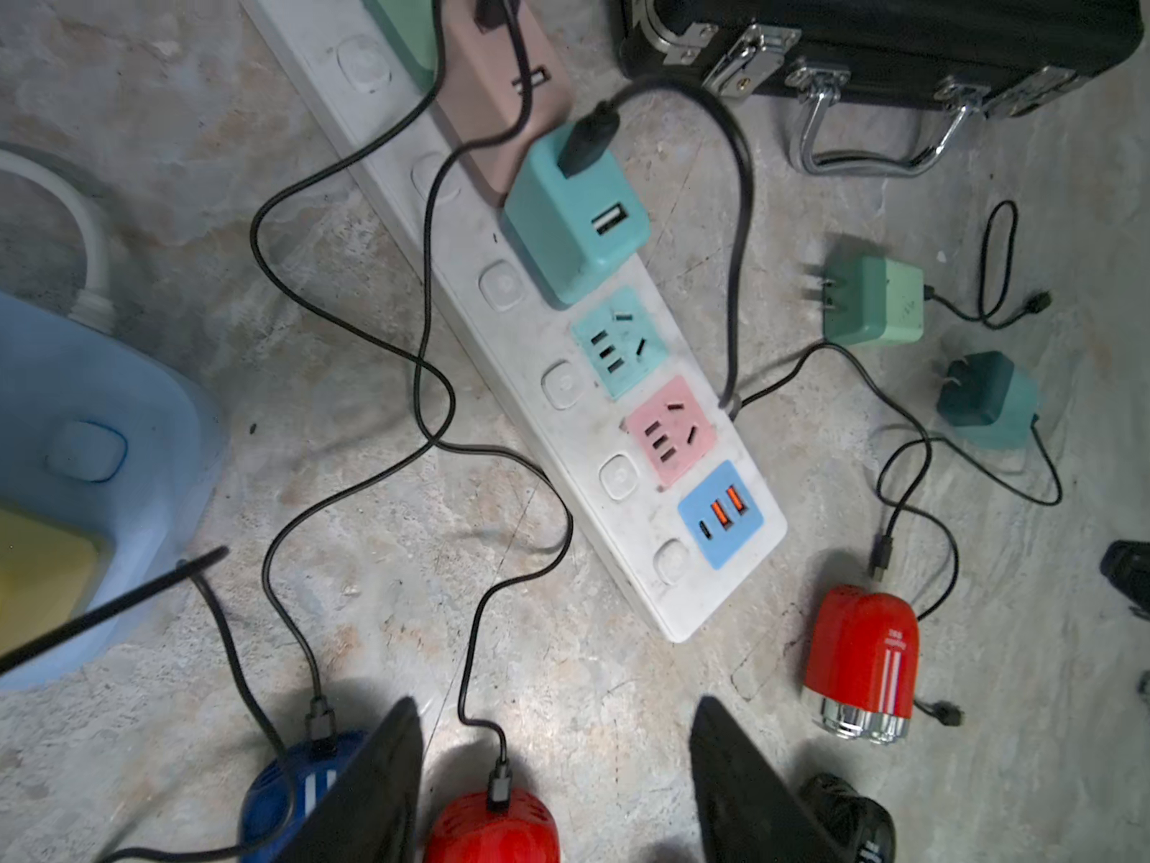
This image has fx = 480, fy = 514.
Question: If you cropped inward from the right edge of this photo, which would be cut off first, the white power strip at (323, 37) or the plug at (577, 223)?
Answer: the plug

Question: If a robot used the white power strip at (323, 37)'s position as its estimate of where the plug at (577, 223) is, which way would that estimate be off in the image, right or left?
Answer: left

